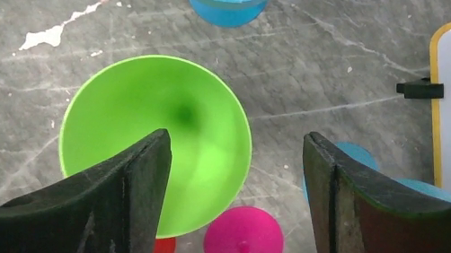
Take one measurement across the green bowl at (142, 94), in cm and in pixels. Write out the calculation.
Physical size ≈ 8.3 cm
Edge pixels: (82, 86), (238, 190)
Apparent size = √((238 − 82)² + (190 − 86)²) = 187 px
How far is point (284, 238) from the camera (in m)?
0.336
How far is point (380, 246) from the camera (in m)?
0.067
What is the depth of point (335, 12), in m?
0.322
